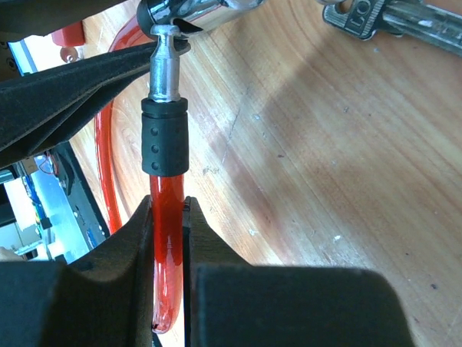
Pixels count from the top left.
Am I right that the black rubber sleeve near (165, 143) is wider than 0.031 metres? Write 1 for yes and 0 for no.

0

